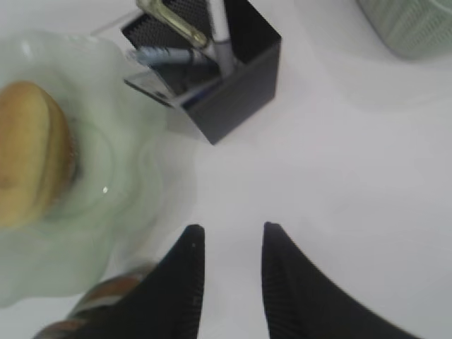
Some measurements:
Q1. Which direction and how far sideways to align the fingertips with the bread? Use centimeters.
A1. left 14.3 cm

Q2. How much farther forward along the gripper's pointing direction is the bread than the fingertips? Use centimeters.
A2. 14.0 cm

